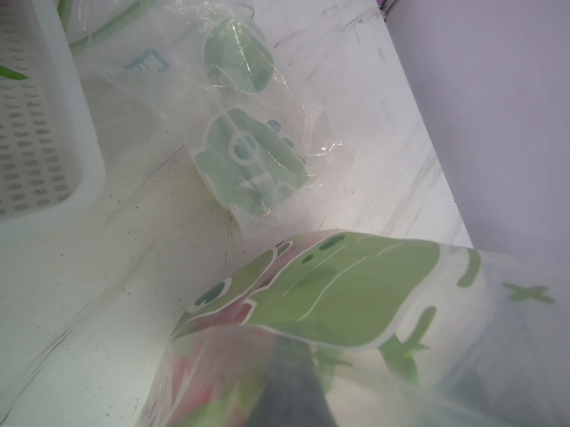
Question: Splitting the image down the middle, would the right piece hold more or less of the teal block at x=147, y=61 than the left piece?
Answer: Less.

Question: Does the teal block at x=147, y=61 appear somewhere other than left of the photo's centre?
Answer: No.

